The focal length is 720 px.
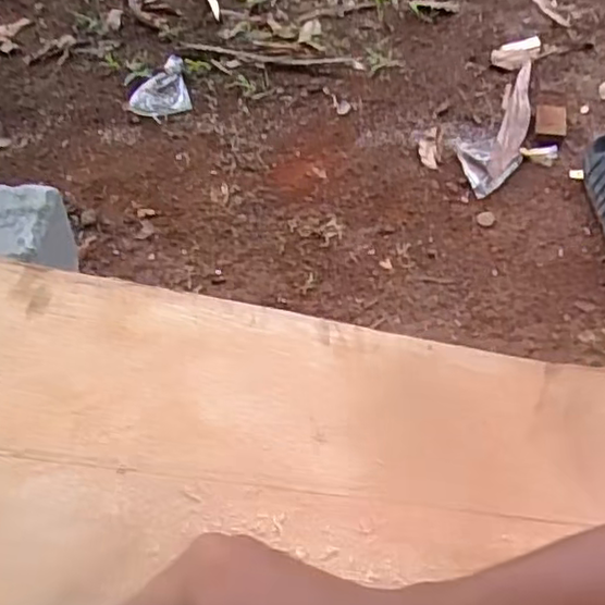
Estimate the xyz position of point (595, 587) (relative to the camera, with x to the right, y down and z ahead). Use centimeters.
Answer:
(10.2, 9.9, 25.8)

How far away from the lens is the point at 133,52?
110.9 cm

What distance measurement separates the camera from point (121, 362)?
0.513 metres

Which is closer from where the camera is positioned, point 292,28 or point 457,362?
point 457,362

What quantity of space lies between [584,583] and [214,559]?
0.135 m

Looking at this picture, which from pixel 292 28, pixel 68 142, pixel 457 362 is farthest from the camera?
pixel 292 28

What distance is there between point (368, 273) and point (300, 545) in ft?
1.281

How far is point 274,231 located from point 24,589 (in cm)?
51.9

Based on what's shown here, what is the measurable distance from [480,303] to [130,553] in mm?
474

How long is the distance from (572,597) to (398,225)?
24.81 inches

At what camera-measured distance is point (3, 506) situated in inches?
17.38

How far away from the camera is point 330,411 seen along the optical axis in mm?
541

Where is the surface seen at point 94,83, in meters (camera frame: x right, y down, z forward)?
(-0.316, -0.332, 1.066)

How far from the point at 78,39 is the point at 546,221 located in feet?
2.528

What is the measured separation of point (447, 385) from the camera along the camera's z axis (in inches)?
23.26

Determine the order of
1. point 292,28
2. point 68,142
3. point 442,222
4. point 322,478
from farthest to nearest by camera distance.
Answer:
point 292,28
point 68,142
point 442,222
point 322,478

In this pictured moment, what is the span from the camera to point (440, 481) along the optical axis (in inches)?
21.13

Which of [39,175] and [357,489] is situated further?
[39,175]

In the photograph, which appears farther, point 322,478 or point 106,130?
point 106,130

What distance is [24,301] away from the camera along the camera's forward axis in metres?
0.519

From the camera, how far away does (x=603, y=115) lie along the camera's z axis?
997 mm

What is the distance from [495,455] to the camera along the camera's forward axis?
22.42 inches

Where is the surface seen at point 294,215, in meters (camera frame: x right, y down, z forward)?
(-0.010, -0.105, 0.867)
